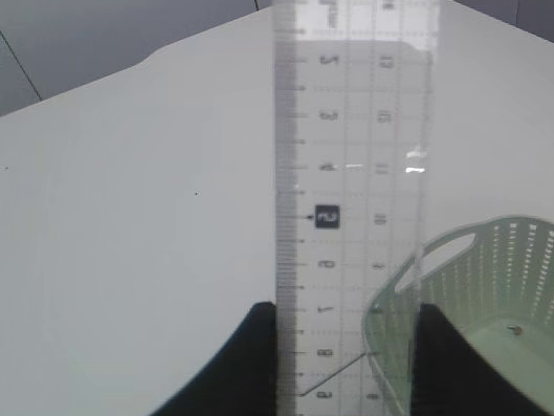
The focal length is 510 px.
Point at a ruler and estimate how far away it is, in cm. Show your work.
Location: (357, 35)
Opposite edges: (277, 223), (421, 223)
Span in pixels = 421 - 277 = 144 px
True span ~ 3.1 cm
Depth = focal length * true span / span in pixels = 510 * 3.1 / 144 = 11.0 cm
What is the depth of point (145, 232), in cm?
49.5
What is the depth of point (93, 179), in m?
0.563
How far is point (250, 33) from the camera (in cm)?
76.3
